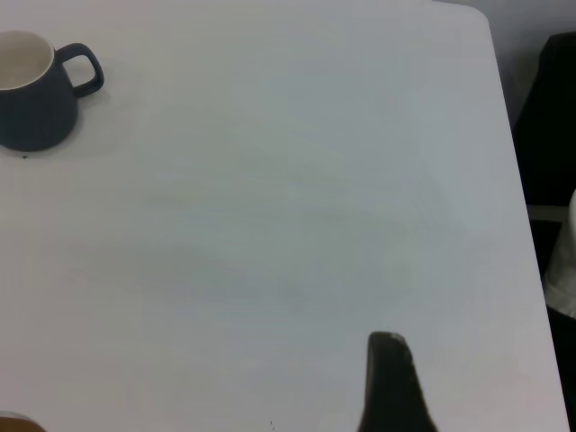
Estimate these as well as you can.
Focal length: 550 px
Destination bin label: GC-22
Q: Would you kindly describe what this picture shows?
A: A mostly empty white tabletop is seen from above, with a dark mug at the upper left, a dark gripper finger at the bottom, and a rounded brown object partly visible in the lower left corner.
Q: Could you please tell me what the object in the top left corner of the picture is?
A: A mug
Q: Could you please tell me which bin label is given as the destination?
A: GC-22
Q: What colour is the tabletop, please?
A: White
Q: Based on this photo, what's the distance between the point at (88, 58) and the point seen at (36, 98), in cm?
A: Around 14 cm
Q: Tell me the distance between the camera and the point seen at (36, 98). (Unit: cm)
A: Around 49 cm
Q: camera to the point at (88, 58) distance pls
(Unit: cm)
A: Around 61 cm
